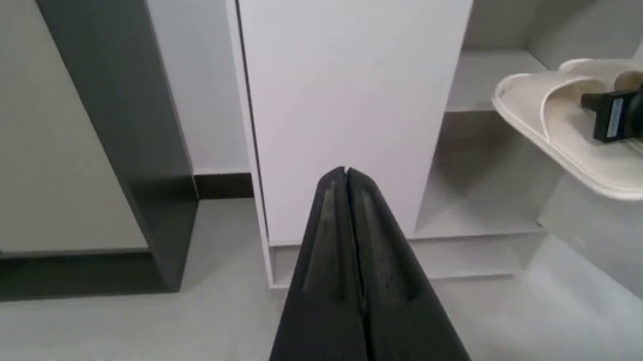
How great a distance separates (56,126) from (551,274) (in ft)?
2.98

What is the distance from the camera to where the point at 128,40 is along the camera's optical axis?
0.61 m

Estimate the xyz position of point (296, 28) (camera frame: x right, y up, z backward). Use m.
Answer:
(-0.028, 0.172, -0.451)

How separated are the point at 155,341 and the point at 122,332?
0.214 ft

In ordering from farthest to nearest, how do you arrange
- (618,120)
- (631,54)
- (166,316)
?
(166,316) > (631,54) > (618,120)

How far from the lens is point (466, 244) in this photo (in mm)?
814

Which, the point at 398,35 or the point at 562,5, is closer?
the point at 398,35

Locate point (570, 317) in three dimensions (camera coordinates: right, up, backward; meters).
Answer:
(0.477, -0.262, -0.742)

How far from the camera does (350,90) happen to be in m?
0.51

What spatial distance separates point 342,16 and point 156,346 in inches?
24.15

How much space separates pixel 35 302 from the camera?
727mm

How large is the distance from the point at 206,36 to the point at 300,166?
331mm

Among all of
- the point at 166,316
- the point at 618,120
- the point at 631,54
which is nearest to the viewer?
the point at 618,120

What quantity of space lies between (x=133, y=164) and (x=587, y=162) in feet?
1.97

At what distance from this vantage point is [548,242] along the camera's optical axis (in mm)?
765

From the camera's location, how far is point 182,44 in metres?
0.73

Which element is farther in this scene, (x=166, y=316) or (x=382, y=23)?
(x=166, y=316)

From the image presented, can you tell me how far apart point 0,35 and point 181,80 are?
35.7 cm

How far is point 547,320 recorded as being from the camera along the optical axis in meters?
0.74

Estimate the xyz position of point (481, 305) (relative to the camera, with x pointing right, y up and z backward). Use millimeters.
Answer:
(311, -242, -754)

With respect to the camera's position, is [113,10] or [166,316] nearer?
[113,10]

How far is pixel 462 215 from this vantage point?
73.7 centimetres

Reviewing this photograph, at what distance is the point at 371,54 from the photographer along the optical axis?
1.570 feet
